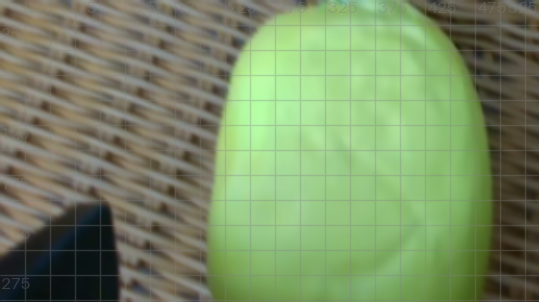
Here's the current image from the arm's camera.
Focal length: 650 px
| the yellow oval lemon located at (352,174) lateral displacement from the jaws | 0.3 cm to the left |
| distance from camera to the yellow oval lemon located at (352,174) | 12.5 cm |
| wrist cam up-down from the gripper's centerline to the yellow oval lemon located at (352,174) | 0.8 cm up |
